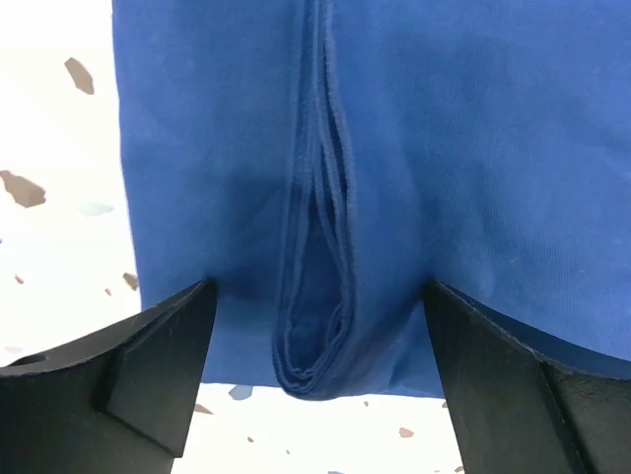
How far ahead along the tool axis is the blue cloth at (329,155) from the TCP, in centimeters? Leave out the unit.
2.4
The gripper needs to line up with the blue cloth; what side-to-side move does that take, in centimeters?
0.3 to the right
